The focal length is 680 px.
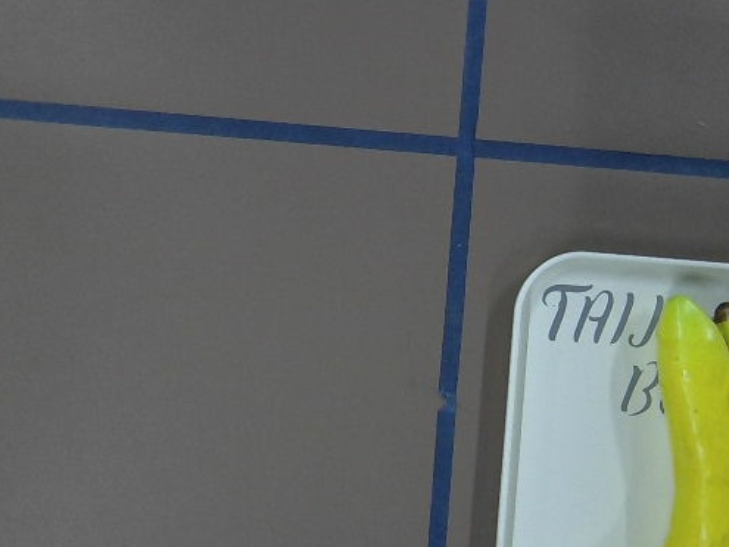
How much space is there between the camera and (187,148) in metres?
0.359

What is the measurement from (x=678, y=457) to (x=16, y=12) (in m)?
0.413

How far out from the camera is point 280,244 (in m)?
0.362

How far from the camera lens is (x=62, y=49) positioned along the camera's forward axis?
1.170ft

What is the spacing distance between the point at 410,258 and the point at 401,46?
11.2 centimetres

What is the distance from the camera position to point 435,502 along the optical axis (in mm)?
365

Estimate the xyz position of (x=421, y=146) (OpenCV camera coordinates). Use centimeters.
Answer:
(3.0, -6.7, 36.5)

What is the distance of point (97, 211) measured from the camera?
1.172ft

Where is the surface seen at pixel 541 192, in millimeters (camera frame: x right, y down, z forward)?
(95, -43, 368)

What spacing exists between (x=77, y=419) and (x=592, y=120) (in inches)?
12.40

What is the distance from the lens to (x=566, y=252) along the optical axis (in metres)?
0.368

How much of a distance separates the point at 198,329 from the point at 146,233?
0.185ft

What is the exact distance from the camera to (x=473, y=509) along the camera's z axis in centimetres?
36.6

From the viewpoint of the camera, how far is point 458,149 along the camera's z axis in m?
0.366

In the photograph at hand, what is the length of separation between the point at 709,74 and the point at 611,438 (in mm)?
205

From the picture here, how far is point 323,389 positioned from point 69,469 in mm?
138

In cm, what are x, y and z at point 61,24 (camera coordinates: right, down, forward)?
(-15.6, -12.8, 35.7)

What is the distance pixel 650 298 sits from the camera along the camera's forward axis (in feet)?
1.215
